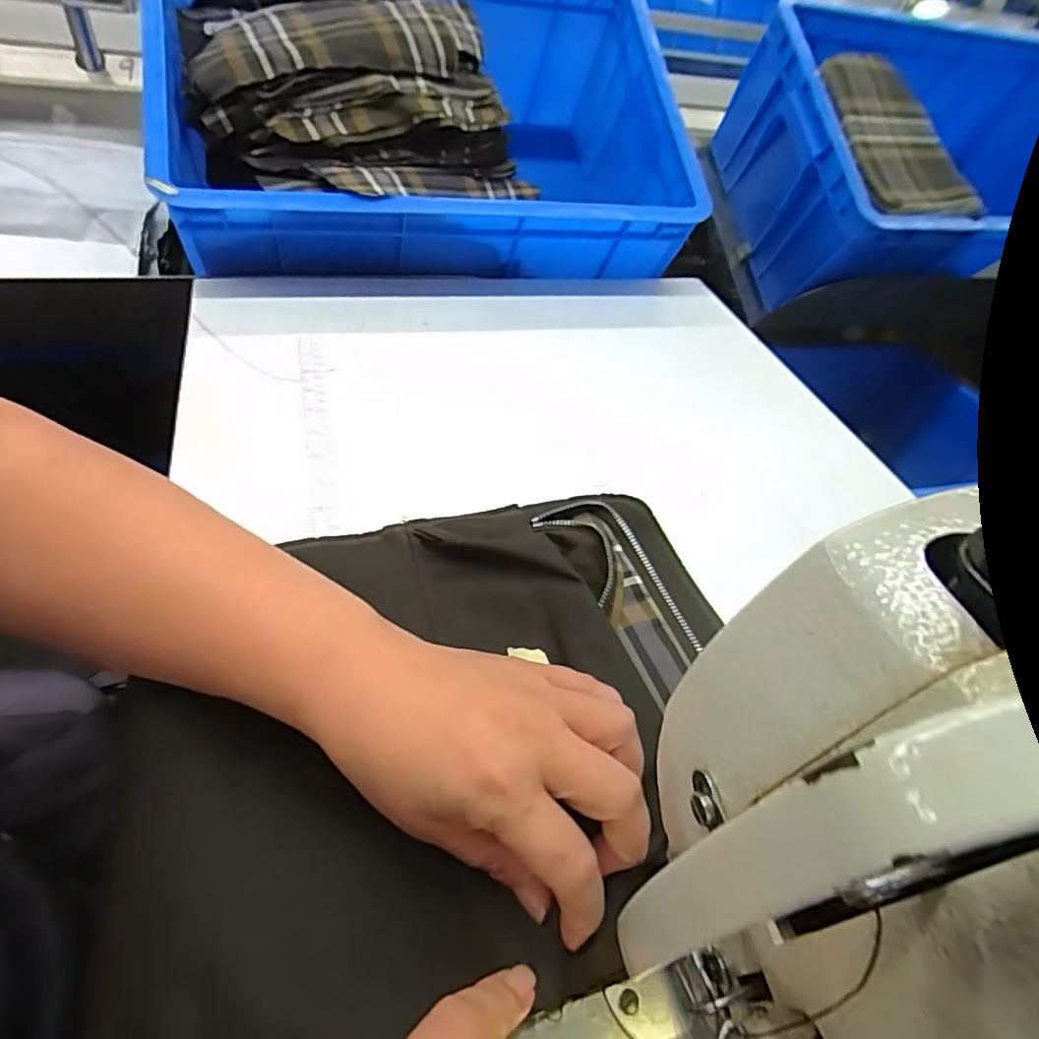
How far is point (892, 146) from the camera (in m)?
0.762
